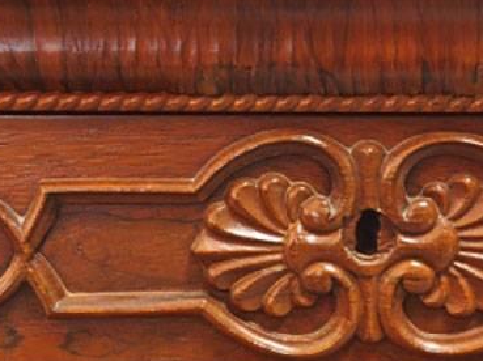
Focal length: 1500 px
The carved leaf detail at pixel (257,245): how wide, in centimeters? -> About 6.0 cm, judging by the image.
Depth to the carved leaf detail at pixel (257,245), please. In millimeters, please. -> Roughly 679 mm.
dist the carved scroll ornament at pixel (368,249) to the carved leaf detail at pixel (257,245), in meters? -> It comes to 0.052 m.
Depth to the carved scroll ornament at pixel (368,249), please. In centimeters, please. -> About 69.3 cm from the camera.
